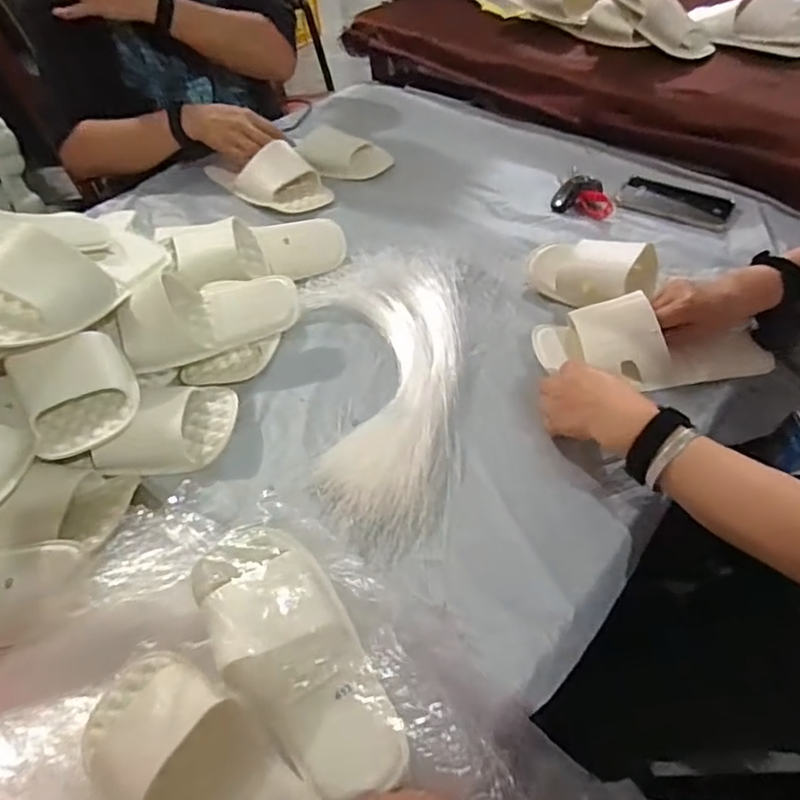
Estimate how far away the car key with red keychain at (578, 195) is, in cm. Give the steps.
Edge pixels: (551, 198), (614, 209)
Real size: about 9.6 cm
Apparent size = sqrt((614 - 551)^2 + (209 - 198)^2) = 64 px
Focal length: about 590 px
Depth = focal length * real size / apparent size = 590 * 9.6 / 64 = 88.5 cm
